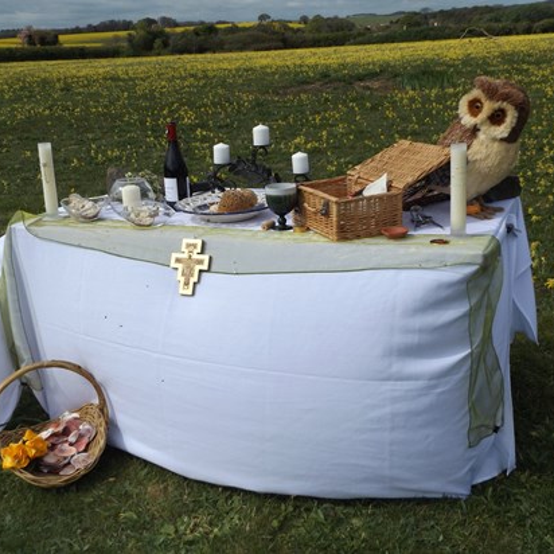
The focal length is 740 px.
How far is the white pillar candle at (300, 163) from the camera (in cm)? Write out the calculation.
Opposite edges: (300, 151), (300, 175)
Physical span ≈ 10.8 cm
Span in the image = 175 − 151 = 24 px
Distance from the camera = focal length × physical span ÷ span in the image = 740 × 10.8 ÷ 24 = 333.0 cm
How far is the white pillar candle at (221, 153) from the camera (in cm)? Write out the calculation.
Opposite edges: (221, 142), (221, 165)
Physical span ≈ 11.3 cm
Span in the image = 165 − 142 = 23 px
Distance from the camera = focal length × physical span ÷ span in the image = 740 × 11.3 ÷ 23 = 363.6 cm
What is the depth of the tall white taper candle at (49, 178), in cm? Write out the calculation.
Opposite edges: (44, 142), (52, 215)
Physical span ≈ 36.4 cm
Span in the image = √((52 − 44)² + (215 − 142)²) = 73 px
Distance from the camera = focal length × physical span ÷ span in the image = 740 × 36.4 ÷ 73 = 369.0 cm
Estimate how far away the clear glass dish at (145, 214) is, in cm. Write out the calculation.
Opposite edges: (113, 210), (173, 210)
Physical span ≈ 27.5 cm
Span in the image = 173 − 113 = 60 px
Distance from the camera = focal length × physical span ÷ span in the image = 740 × 27.5 ÷ 60 = 339.2 cm
